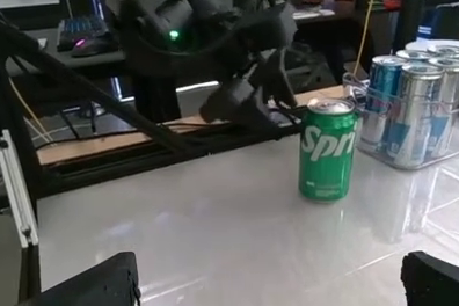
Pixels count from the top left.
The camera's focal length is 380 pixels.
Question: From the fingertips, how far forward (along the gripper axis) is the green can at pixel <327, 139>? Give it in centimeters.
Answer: Close to 33.3 cm.

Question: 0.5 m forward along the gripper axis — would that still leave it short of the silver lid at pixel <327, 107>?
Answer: nope

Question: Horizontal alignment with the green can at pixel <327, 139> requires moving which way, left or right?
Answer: Right, as far as I can tell.

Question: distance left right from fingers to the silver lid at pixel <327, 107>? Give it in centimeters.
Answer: 9.0 cm to the right to line up with the silver lid at pixel <327, 107>.

